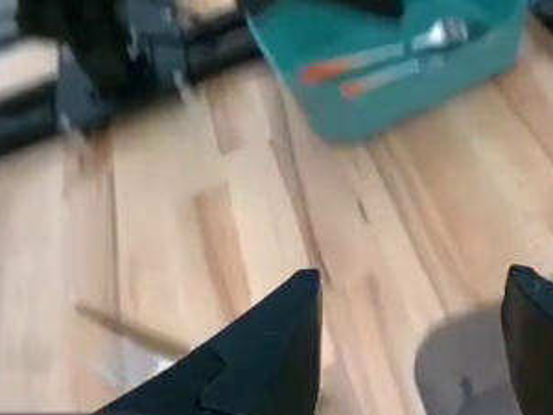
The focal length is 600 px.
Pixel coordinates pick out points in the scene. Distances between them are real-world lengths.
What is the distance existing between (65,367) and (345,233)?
208 mm

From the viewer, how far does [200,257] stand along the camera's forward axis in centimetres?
44.6

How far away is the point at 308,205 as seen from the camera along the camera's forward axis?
0.44 metres

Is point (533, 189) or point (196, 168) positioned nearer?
point (533, 189)

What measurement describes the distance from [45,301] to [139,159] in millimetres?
136

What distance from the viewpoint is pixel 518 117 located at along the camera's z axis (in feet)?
1.40

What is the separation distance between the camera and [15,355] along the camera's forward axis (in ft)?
1.47

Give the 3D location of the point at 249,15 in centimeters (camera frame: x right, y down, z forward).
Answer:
(-1.3, -10.2, 31.9)

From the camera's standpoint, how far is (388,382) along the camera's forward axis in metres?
0.34

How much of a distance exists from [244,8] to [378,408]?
23.3 cm

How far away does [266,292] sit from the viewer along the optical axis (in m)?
0.41

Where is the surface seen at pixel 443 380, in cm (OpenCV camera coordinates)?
(8.7, 9.0, 30.5)

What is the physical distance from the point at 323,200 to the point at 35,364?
0.23 m

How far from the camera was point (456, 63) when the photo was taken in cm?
41.9

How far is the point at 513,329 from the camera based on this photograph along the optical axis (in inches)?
3.80

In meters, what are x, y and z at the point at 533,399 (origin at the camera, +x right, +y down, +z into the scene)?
(0.040, 0.030, 0.088)

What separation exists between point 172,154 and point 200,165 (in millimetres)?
34

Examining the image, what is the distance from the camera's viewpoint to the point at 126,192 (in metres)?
0.51

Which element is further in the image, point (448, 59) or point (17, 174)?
point (17, 174)

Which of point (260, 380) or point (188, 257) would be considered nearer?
point (260, 380)

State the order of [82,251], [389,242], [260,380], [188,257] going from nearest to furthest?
[260,380], [389,242], [188,257], [82,251]

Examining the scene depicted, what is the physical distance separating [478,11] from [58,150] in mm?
395

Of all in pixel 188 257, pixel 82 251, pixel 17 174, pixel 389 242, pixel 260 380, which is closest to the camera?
pixel 260 380
